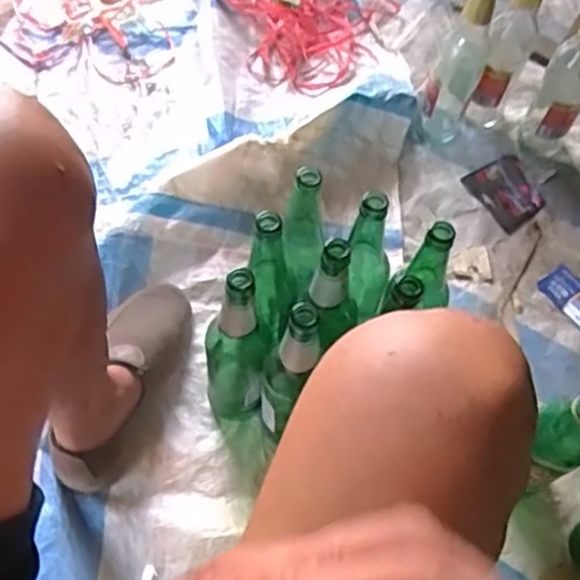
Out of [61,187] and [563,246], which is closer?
[61,187]

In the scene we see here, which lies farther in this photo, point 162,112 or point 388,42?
point 388,42

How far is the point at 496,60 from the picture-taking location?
3.500 feet

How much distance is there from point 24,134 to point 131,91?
0.848m

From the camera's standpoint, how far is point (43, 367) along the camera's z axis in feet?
1.385

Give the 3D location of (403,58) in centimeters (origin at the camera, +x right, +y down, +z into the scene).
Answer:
(19.0, -38.6, 122.9)

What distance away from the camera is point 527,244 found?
1.041 m

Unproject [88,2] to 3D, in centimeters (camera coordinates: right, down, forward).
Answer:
(-35.5, -50.3, 127.8)

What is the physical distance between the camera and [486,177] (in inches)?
43.64

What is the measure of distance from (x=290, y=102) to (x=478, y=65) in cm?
28.6

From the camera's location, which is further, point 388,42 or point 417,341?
point 388,42

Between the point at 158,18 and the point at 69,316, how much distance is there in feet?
3.129

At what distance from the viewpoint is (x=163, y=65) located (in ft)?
3.974

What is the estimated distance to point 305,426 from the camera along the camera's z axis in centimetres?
31.9

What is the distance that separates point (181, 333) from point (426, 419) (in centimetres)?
61.8

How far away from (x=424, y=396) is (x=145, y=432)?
23.95 inches

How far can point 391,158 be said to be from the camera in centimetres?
109.4

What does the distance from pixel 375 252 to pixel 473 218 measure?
314mm

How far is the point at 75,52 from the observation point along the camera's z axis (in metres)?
1.215

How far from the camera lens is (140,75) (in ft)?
3.922

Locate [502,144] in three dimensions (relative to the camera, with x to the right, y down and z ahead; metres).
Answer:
(0.336, -0.229, 1.155)

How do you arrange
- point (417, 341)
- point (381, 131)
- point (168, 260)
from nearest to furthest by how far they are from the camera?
1. point (417, 341)
2. point (168, 260)
3. point (381, 131)

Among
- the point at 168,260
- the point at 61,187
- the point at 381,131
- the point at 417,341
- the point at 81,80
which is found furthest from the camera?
the point at 81,80
